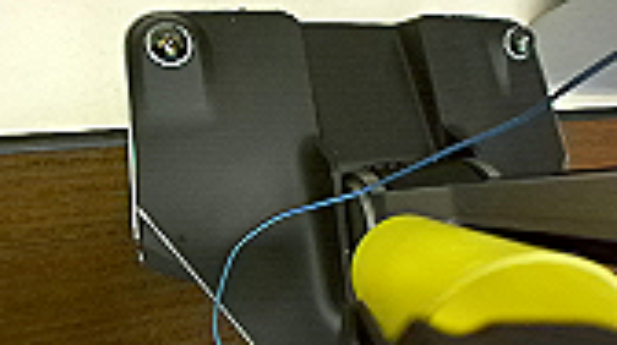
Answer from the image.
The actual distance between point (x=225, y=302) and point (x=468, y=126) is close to 416 millimetres.
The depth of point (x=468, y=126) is 501 millimetres.
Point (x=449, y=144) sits 484 millimetres from the camera.
